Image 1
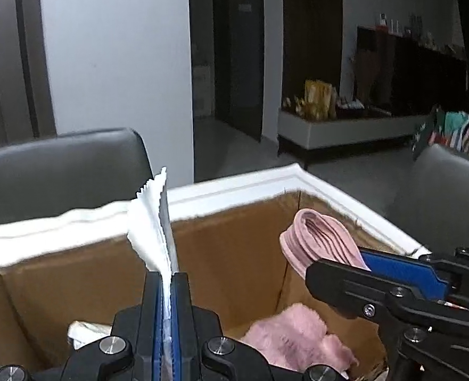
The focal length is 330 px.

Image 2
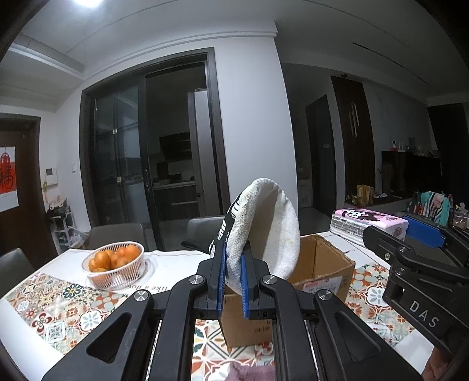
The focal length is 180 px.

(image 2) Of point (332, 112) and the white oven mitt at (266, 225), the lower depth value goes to the white oven mitt at (266, 225).
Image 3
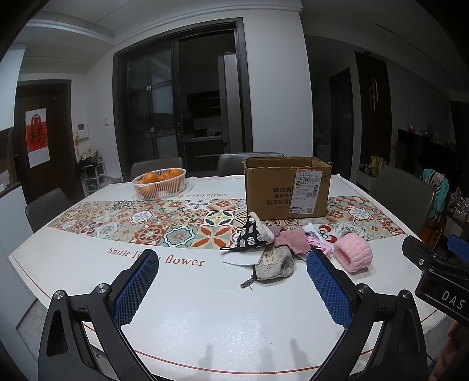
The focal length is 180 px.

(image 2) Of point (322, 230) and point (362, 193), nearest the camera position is point (362, 193).
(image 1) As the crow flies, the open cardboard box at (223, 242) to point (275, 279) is 85 mm.
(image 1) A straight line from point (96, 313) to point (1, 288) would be 71 mm long.
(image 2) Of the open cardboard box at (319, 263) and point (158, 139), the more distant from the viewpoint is point (158, 139).
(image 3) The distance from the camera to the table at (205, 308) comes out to 249 mm.
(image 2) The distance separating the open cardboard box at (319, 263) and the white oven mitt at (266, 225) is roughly 296 mm.
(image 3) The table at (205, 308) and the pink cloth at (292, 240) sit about 219 mm from each other.
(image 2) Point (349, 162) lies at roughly 2161 mm from the camera.
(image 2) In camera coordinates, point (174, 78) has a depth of 1803 mm.
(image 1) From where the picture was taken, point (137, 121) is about 1283 mm away.
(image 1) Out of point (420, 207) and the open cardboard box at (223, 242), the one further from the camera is point (420, 207).
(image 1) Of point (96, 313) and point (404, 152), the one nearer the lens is point (96, 313).
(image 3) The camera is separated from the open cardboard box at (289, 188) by 446 mm.
